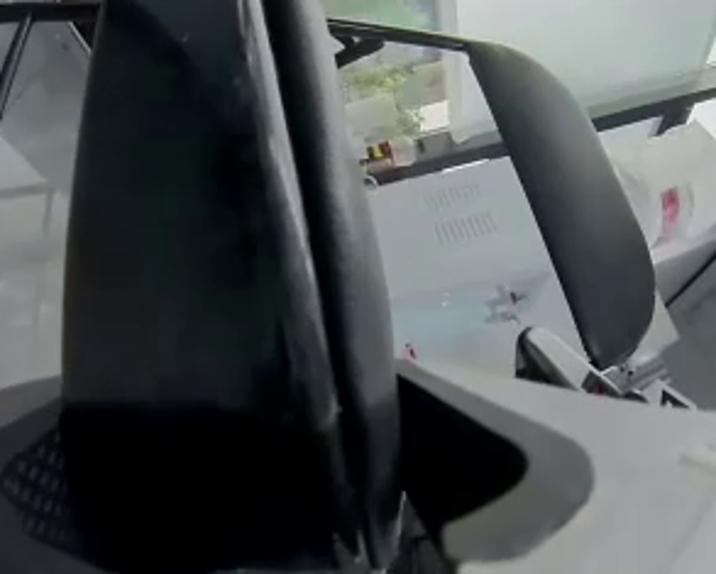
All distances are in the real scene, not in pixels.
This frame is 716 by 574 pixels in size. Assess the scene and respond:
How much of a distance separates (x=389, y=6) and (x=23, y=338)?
107.4 cm

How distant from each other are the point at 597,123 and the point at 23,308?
165.1cm

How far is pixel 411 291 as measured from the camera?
717 mm

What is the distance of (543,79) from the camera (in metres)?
0.466

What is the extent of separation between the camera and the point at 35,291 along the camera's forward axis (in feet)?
1.155

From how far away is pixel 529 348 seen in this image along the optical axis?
0.354m

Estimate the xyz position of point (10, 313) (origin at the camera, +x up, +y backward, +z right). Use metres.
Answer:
(-0.058, -0.318, -0.387)

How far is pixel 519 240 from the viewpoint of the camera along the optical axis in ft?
2.382

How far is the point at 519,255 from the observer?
2.343 ft

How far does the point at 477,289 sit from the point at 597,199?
28.6 cm

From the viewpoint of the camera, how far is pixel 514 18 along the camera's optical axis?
0.857m

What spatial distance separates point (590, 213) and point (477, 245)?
0.988 feet

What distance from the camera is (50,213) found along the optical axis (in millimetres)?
369

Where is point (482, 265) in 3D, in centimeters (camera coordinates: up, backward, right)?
(3.6, -71.9, 23.5)

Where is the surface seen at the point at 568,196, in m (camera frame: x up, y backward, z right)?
(0.098, -0.441, 0.263)

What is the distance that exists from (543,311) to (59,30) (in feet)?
3.339

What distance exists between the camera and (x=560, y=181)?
443mm
